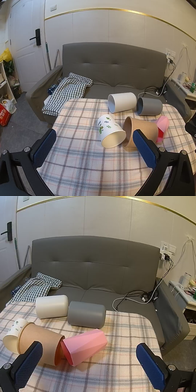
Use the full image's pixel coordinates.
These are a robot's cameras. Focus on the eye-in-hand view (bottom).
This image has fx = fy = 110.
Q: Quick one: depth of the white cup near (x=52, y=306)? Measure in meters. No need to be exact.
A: 0.33 m
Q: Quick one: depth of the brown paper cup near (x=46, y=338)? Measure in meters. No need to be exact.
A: 0.21 m
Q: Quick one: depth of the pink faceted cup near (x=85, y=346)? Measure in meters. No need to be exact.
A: 0.22 m
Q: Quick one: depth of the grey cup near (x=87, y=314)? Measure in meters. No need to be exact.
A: 0.30 m
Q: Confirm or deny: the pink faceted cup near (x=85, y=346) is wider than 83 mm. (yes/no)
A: no
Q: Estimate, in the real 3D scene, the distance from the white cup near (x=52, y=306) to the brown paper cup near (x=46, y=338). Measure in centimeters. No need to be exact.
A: 14 cm
